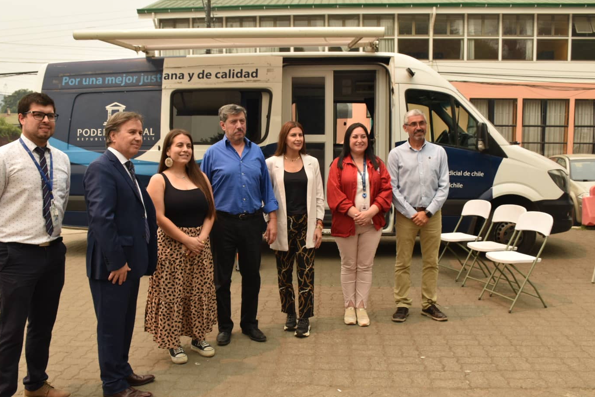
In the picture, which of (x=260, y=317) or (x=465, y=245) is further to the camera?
(x=465, y=245)

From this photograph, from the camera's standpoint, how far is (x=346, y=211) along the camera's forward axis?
4.97 m

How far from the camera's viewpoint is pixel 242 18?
24.3 metres

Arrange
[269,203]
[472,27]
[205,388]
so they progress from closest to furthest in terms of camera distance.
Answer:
[205,388]
[269,203]
[472,27]

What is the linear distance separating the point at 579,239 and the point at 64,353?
8651mm

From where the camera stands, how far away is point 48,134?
3.40 meters

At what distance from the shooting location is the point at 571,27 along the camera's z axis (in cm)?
2361

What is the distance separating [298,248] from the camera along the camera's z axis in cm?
487

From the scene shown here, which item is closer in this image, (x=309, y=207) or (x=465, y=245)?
(x=309, y=207)

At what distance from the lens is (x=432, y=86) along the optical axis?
7.87 meters

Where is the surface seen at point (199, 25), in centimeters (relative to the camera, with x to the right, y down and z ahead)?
(-410, -728, 2412)

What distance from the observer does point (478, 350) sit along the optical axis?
4.54 metres

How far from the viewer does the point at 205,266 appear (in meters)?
4.36

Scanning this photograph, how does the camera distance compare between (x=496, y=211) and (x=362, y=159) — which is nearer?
(x=362, y=159)

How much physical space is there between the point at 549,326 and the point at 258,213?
2786 mm

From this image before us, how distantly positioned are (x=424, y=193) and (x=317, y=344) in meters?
1.67

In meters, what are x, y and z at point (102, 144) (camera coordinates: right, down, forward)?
(-2.70, -0.75, 7.94)

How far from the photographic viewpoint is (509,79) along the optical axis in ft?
76.5

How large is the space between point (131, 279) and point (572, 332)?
371 centimetres

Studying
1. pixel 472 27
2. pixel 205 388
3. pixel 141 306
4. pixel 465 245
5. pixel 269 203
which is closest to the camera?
pixel 205 388

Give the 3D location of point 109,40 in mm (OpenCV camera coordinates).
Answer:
(-2387, -2000, 7263)

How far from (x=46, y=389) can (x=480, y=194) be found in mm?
5987

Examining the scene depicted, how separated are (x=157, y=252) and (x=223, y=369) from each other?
102 centimetres
